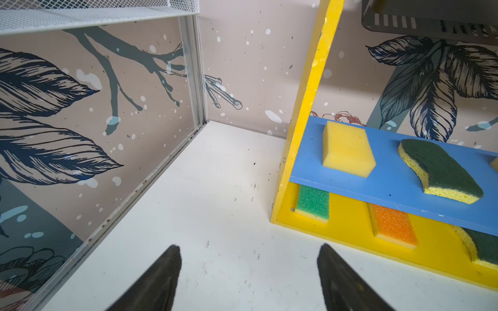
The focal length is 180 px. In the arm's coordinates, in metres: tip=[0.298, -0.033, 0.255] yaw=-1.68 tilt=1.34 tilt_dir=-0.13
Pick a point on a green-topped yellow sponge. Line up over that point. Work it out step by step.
Green-topped yellow sponge: at (447, 180)
Spot straight below the gripper: below the picture
Offset right in the picture ~ 0.301 m
Offset up in the picture ~ 0.126 m
Picture right, in the arm's axes = (cos(yaw), sin(yaw)) = (cos(-1.68), sin(-1.68)) = (-0.109, -0.994)
Picture up, in the arm's axes = (-sin(yaw), cos(yaw)) = (0.994, -0.109)
Move = offset right * picture right + offset up * picture up = 0.301 * (-0.109, -0.994) + 0.126 * (0.994, -0.109) = (0.092, -0.313) m
Target = tip + move = (0.298, -0.033) + (0.092, -0.313) = (0.390, -0.346) m
Length of the move = sqrt(0.092**2 + (-0.313)**2) = 0.326 m
Lined up before moving (within 0.02 m)? 0.326 >= 0.02, so no
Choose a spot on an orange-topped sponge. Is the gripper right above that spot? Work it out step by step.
Orange-topped sponge: at (391, 224)
Spot straight below the gripper: below the picture
Offset right in the picture ~ 0.311 m
Offset up in the picture ~ 0.137 m
Picture right, in the arm's axes = (cos(yaw), sin(yaw)) = (cos(-1.68), sin(-1.68)) = (-0.109, -0.994)
Picture up, in the arm's axes = (-sin(yaw), cos(yaw)) = (0.994, -0.109)
Move = offset right * picture right + offset up * picture up = 0.311 * (-0.109, -0.994) + 0.137 * (0.994, -0.109) = (0.102, -0.324) m
Target = tip + move = (0.298, -0.033) + (0.102, -0.324) = (0.400, -0.357) m
Length of the move = sqrt(0.102**2 + (-0.324)**2) = 0.340 m
Lined up (within 0.02 m)? 0.340 >= 0.02, so no
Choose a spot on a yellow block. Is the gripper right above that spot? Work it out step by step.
Yellow block: at (348, 156)
Spot straight below the gripper: below the picture
Offset right in the picture ~ 0.169 m
Offset up in the picture ~ 0.165 m
Picture right, in the arm's axes = (cos(yaw), sin(yaw)) = (cos(-1.68), sin(-1.68)) = (-0.109, -0.994)
Picture up, in the arm's axes = (-sin(yaw), cos(yaw)) = (0.994, -0.109)
Move = offset right * picture right + offset up * picture up = 0.169 * (-0.109, -0.994) + 0.165 * (0.994, -0.109) = (0.146, -0.186) m
Target = tip + move = (0.298, -0.033) + (0.146, -0.186) = (0.444, -0.219) m
Length of the move = sqrt(0.146**2 + (-0.186)**2) = 0.236 m
Lined up (within 0.02 m)? 0.236 >= 0.02, so no
